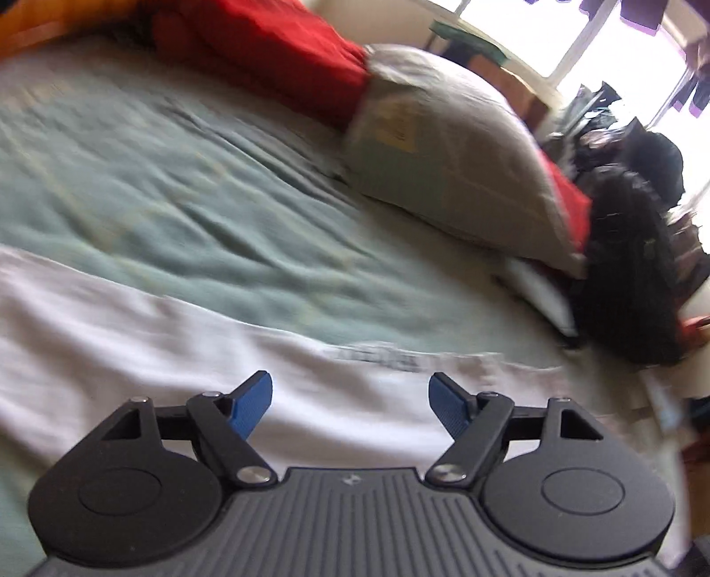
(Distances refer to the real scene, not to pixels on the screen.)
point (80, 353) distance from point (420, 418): 22.9 centimeters.
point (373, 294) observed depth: 29.7 centimeters.
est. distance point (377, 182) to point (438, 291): 16.9 centimeters.
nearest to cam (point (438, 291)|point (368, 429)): Point (368, 429).
